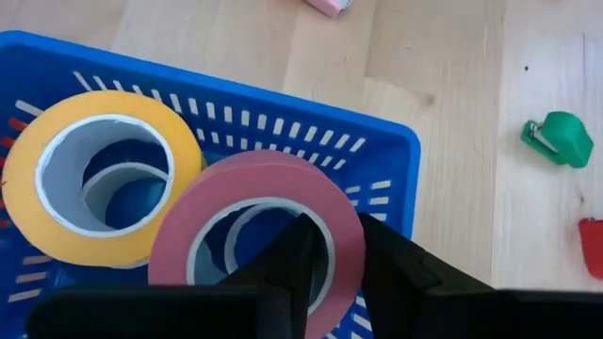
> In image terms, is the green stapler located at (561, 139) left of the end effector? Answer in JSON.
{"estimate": false}
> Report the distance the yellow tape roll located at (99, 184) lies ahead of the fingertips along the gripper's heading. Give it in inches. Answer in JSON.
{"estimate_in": 0.8}
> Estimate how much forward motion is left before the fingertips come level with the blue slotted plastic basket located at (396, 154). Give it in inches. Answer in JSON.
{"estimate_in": 1.0}
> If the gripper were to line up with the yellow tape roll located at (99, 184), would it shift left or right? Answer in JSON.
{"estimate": "left"}
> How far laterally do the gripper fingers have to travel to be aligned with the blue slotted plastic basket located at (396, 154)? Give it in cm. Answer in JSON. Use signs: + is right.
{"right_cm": 2.8}
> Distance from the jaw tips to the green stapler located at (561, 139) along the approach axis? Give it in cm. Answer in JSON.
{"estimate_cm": 8.5}
